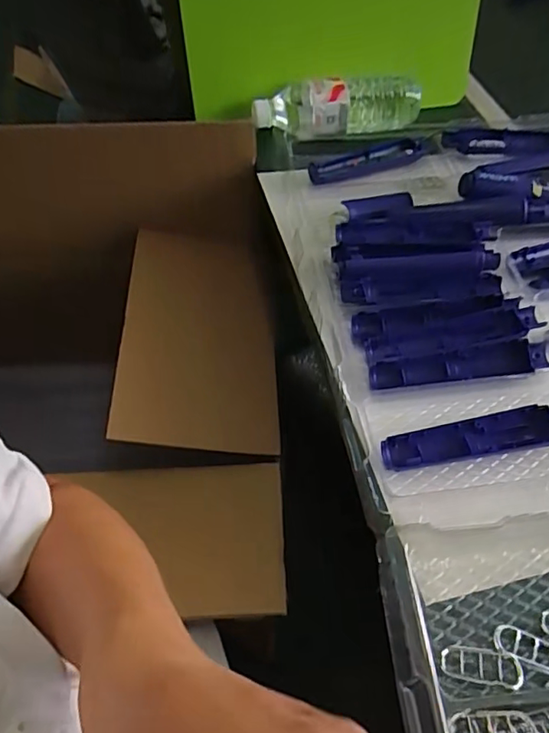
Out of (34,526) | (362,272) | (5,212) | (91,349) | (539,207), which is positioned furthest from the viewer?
(91,349)

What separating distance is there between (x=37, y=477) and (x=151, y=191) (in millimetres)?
501

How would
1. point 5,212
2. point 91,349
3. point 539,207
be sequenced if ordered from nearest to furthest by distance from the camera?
point 539,207
point 5,212
point 91,349

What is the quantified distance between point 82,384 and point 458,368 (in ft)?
2.269

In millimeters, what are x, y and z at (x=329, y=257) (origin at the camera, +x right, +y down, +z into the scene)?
(61, -116, 622)

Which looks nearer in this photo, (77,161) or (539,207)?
(539,207)

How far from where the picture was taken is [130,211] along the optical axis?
2.608 ft

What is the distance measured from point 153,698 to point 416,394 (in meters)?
0.366

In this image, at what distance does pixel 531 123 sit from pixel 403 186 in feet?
0.819

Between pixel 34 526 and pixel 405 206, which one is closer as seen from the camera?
pixel 34 526

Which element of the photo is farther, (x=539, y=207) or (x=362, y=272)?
(x=539, y=207)

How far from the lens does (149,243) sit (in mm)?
834

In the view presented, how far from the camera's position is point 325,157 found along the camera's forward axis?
77.3 centimetres

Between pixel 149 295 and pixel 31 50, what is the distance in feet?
4.442

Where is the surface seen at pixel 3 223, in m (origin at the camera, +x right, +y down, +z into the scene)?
(-0.384, -0.201, 0.852)

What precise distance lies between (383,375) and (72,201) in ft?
1.724

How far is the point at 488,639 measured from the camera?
1.188ft

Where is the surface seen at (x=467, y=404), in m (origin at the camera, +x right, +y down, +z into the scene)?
(0.175, 0.035, 0.500)

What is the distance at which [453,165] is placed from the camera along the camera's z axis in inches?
30.72

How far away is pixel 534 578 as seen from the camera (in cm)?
39.1

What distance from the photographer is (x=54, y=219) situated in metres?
0.836

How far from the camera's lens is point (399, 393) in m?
0.494

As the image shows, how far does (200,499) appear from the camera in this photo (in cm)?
62.9
